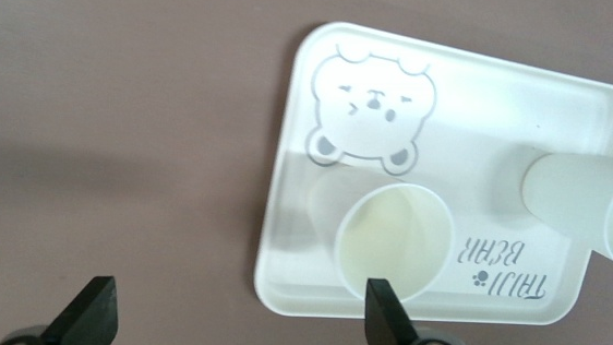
Prompt: If the camera pans left, does the tray at [473, 117] leave the frame later or earlier than whatever is at the centre right now?
(a) later (b) earlier
Response: b

Prompt: If someone said the camera shows the cup on the gripper's left, would you disagree or agree?
(a) agree (b) disagree
Response: b

